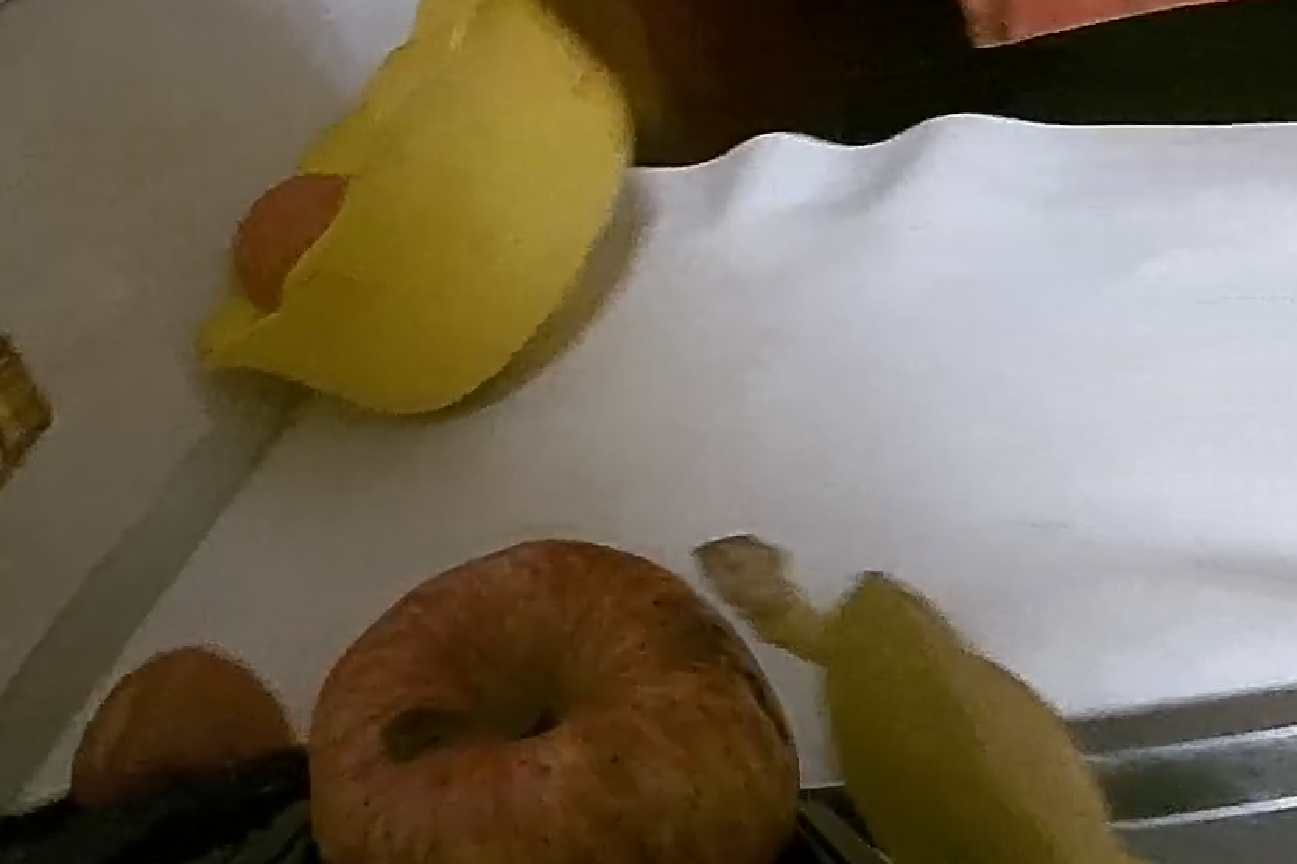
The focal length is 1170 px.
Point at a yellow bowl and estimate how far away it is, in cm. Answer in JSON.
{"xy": [481, 153], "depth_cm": 37.2}
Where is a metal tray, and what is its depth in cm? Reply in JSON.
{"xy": [1251, 813], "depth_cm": 21.6}
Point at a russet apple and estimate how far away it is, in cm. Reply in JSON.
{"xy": [550, 751], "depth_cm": 11.5}
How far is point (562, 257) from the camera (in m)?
0.41
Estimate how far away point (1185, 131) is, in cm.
39.7
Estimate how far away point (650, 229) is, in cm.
51.5
